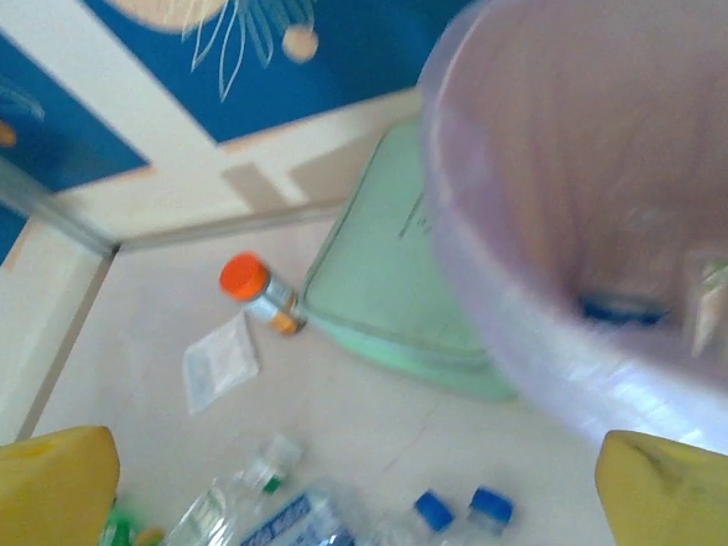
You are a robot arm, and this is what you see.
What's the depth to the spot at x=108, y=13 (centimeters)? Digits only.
48.2

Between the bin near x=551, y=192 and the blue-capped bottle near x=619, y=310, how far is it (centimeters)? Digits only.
9.9

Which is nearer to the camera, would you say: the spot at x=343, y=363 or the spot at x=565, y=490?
spot at x=565, y=490

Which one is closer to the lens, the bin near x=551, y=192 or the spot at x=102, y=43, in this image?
bin near x=551, y=192

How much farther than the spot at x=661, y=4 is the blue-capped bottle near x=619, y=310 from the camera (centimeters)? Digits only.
7.9

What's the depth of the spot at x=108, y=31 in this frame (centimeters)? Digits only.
50.1

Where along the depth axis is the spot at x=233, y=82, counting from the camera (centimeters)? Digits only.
53.5

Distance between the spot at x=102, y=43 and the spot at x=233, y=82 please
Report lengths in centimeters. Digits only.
14.4

